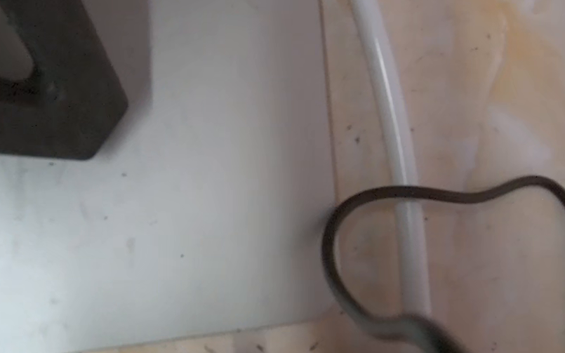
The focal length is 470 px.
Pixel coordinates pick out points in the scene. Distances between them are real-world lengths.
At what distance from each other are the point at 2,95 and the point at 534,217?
0.15 meters

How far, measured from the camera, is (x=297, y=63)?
12.0cm

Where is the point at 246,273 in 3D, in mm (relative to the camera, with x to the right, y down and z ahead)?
(-9, 21, 111)

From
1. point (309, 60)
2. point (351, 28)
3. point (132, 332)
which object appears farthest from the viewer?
point (351, 28)

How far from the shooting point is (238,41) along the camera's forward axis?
0.12 metres

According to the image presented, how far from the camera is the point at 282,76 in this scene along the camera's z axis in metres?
0.12

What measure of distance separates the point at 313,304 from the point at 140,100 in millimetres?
62

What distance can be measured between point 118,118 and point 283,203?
0.04 m

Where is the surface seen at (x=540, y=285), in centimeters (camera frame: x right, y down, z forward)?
(7.5, 3.1, 15.5)

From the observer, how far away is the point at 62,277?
9.6 centimetres

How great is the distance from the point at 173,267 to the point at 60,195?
3.0 cm

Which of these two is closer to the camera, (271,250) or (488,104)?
(271,250)

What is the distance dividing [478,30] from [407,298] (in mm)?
81

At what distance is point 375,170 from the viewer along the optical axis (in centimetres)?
14.0

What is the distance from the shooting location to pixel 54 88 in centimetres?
8.0

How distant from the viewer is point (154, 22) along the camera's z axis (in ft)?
0.36

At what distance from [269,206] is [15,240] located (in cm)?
5.8

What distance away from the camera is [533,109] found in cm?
16.1

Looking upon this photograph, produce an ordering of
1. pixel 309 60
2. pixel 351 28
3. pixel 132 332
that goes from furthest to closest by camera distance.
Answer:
pixel 351 28, pixel 309 60, pixel 132 332

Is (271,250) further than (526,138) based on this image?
No

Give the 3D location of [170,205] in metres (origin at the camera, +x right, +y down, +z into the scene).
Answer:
(-0.026, 0.006, 0.106)

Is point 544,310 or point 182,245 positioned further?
point 544,310

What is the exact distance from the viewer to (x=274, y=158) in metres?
0.12
